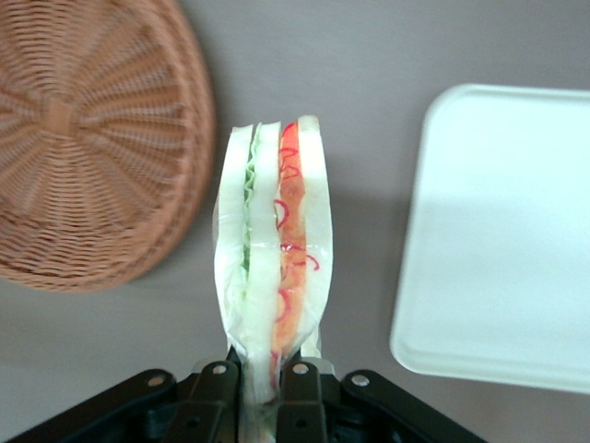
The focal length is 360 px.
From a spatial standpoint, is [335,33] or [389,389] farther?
[335,33]

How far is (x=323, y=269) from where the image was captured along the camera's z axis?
14.1cm

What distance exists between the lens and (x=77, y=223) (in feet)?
1.11

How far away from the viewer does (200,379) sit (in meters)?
0.11

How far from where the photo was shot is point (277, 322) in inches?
5.07

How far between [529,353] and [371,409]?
0.33m

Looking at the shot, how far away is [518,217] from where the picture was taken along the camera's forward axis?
30.9cm

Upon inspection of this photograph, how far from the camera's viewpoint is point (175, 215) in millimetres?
281

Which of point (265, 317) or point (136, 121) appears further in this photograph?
point (136, 121)

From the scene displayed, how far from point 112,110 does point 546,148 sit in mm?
365

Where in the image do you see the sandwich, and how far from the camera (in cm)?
(274, 249), 14.3 cm

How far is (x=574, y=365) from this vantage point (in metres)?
0.34

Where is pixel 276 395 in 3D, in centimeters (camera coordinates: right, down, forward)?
(-0.7, 5.7, 12.0)

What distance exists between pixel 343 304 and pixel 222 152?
0.18 metres

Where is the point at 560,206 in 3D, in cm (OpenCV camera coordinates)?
(22.5, -1.7, 30.3)

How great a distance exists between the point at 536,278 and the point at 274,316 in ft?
0.97

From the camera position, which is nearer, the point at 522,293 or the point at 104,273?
the point at 104,273

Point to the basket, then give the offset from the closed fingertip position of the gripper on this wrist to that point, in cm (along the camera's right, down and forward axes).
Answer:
[88, 138], offset (-17.2, -12.9, 14.9)

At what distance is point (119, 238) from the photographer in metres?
0.33
